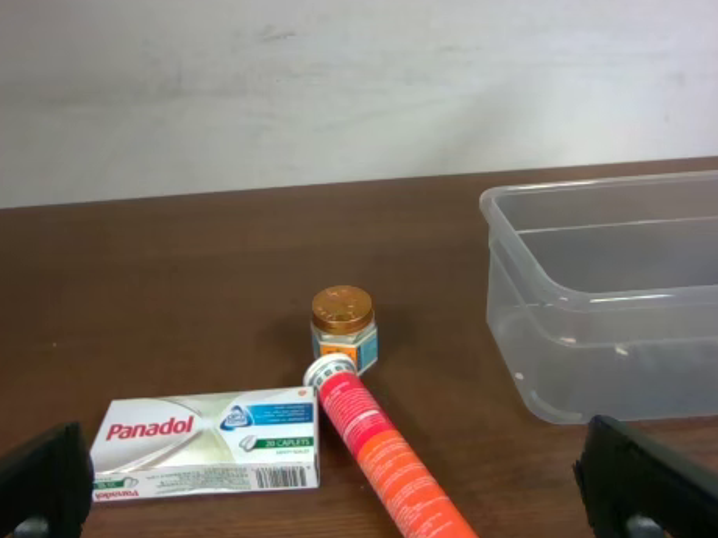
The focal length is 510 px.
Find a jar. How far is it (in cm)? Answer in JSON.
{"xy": [344, 328], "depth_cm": 31.6}
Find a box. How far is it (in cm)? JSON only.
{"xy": [219, 443], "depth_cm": 26.5}
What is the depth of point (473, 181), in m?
0.60
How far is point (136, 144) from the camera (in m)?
0.59
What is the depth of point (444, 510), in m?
0.23
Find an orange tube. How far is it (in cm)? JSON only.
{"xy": [406, 502], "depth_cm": 23.2}
